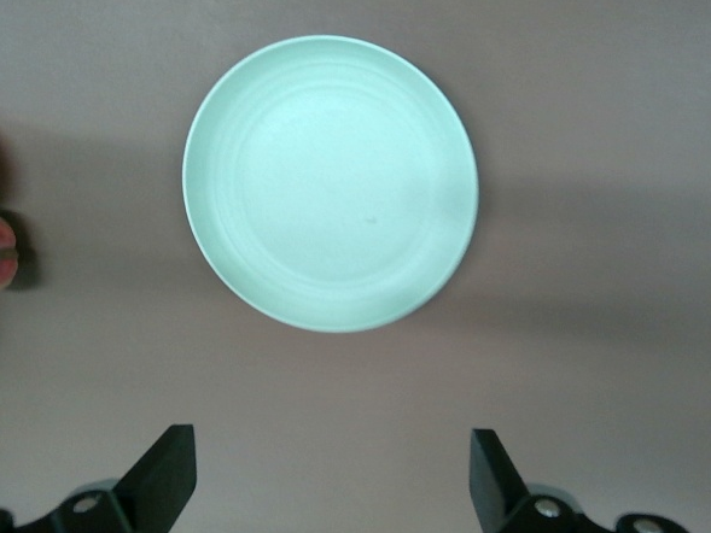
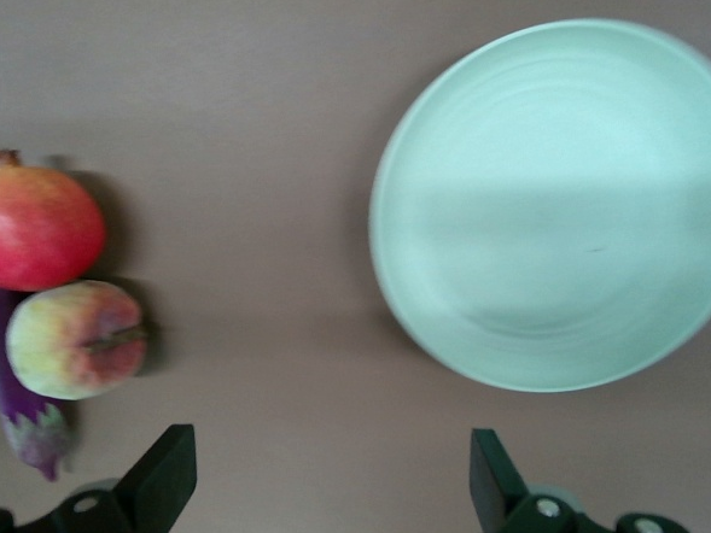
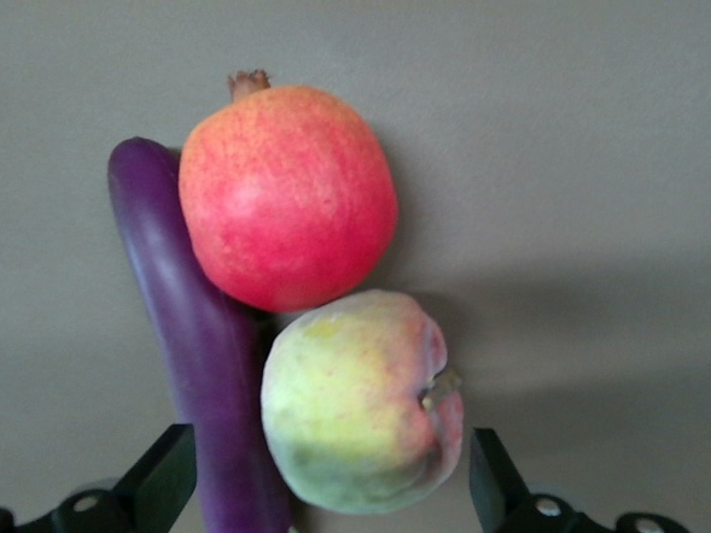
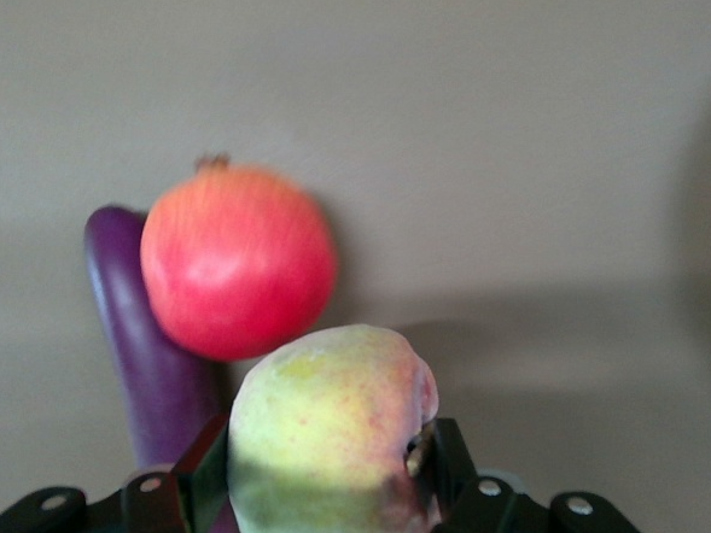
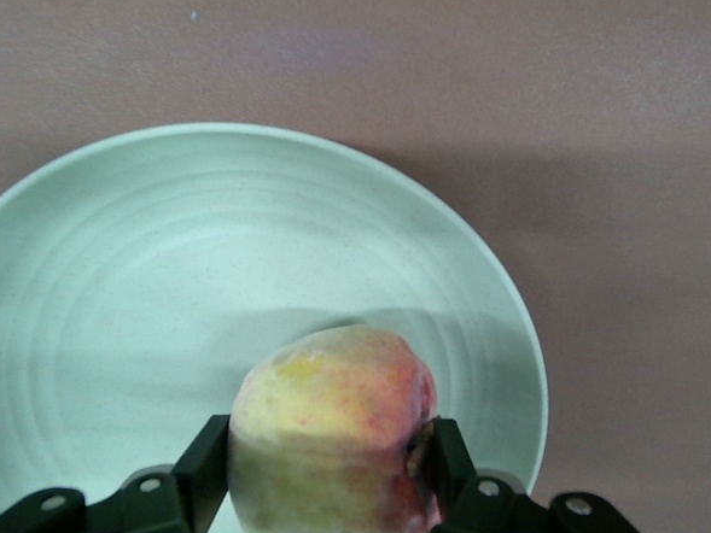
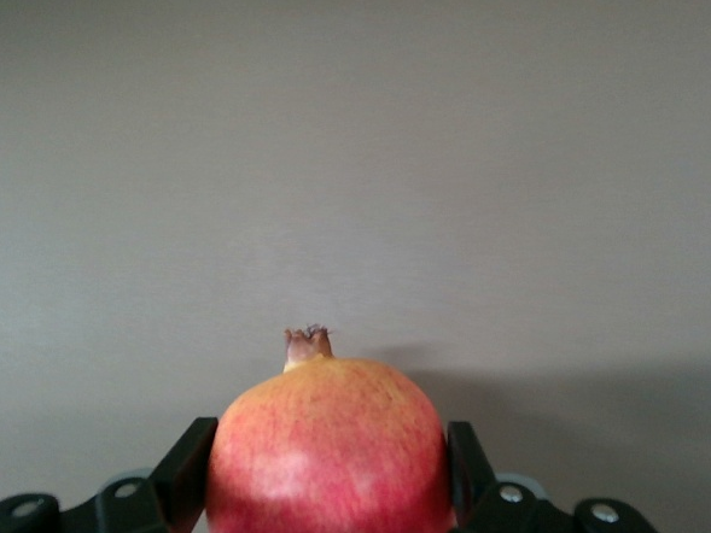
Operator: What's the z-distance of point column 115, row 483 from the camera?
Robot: The depth is 114 mm.
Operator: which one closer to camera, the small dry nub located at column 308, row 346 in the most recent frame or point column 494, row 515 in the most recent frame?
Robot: Going with point column 494, row 515 in the most recent frame.
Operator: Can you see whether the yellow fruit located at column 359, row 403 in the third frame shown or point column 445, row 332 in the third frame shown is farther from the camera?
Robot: Point column 445, row 332 in the third frame shown is the farther one.
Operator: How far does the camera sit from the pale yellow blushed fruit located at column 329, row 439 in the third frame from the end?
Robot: 124 mm.
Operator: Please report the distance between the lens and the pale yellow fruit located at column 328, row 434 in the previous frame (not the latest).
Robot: 124 mm or so.
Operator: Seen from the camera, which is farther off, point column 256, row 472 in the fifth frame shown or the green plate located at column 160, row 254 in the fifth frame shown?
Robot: The farther one is the green plate located at column 160, row 254 in the fifth frame shown.
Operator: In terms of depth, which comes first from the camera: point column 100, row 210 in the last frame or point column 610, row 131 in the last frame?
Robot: Closer: point column 610, row 131 in the last frame
